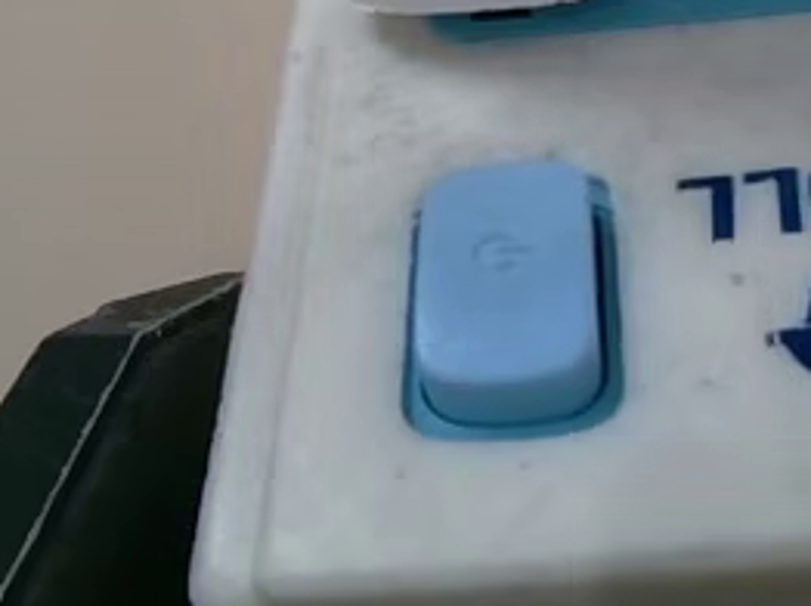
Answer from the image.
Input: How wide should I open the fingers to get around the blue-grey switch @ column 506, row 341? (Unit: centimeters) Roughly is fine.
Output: Approximately 1 centimeter.
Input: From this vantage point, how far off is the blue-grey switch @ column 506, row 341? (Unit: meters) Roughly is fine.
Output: Approximately 0.07 meters.
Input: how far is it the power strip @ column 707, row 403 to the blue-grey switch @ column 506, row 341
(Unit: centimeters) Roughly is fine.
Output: Approximately 1 centimeter.
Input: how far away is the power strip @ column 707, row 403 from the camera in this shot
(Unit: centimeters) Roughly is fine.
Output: Approximately 7 centimeters.
